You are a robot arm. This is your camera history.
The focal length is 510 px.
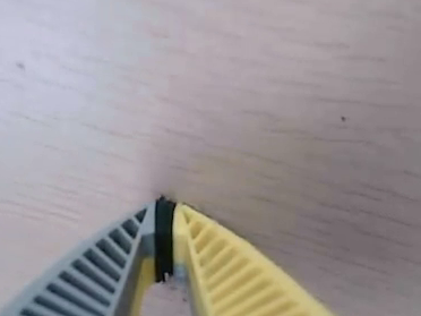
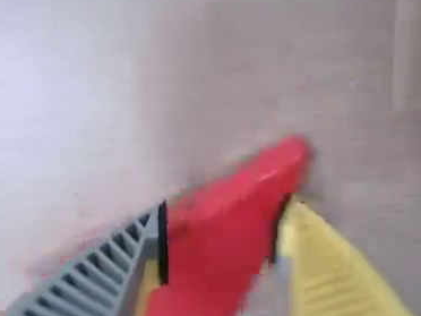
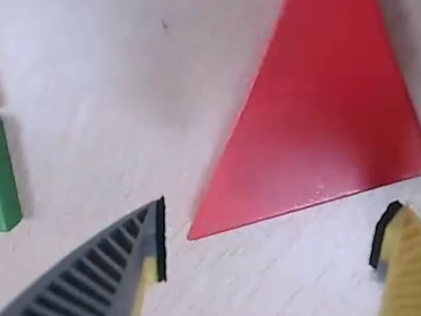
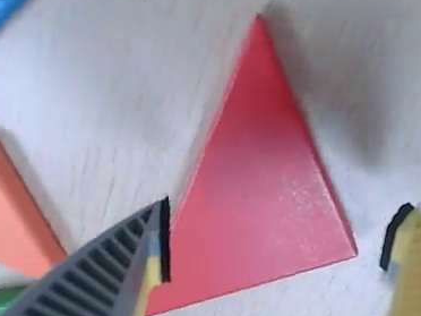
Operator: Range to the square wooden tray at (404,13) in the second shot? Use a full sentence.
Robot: From the lens, the square wooden tray at (404,13) in the second shot is about 9.9cm away.
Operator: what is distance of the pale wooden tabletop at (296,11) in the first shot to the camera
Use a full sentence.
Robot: By my estimate, the pale wooden tabletop at (296,11) in the first shot is 11.3cm from the camera.
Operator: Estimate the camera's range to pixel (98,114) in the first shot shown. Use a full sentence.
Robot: The distance between the lens and pixel (98,114) in the first shot shown is 12.6cm.
